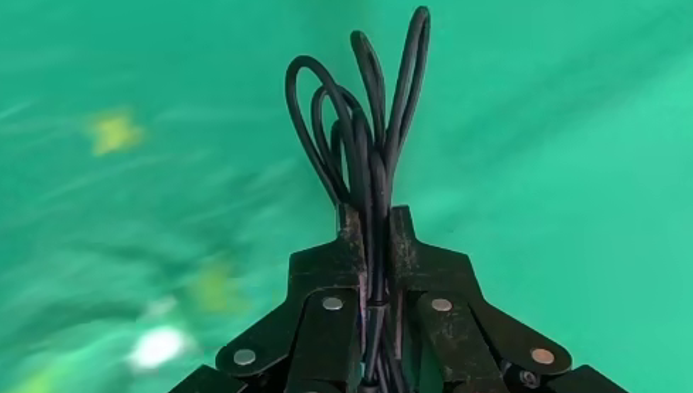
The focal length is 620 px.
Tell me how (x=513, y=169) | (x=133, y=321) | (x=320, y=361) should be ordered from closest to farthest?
(x=320, y=361), (x=133, y=321), (x=513, y=169)

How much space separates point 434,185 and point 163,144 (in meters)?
0.11

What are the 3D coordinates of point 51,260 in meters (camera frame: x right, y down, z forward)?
(-0.103, 0.022, 0.211)

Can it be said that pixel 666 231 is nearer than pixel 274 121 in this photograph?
No

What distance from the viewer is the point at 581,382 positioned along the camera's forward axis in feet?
0.31

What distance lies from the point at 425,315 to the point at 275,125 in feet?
0.49

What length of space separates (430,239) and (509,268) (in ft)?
0.13

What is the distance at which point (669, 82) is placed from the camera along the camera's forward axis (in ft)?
1.04

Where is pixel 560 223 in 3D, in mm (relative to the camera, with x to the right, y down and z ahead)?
(98, 13, 284)

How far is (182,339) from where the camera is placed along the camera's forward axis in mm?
223

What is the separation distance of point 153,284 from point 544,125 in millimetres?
186

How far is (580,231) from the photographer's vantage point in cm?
28.7

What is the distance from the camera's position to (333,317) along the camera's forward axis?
11.0cm

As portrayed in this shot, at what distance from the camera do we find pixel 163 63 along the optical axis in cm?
23.3

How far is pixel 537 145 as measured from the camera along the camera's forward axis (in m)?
0.28

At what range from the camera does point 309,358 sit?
98 millimetres

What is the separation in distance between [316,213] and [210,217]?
4.2cm

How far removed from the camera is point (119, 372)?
214 mm

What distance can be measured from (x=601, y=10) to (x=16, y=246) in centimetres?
28.0

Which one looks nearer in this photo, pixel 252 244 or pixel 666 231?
pixel 252 244

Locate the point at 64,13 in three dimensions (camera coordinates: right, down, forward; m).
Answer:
(-0.102, -0.066, 0.223)

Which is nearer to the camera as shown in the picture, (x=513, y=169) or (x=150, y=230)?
(x=150, y=230)

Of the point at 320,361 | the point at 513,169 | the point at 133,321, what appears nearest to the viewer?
the point at 320,361
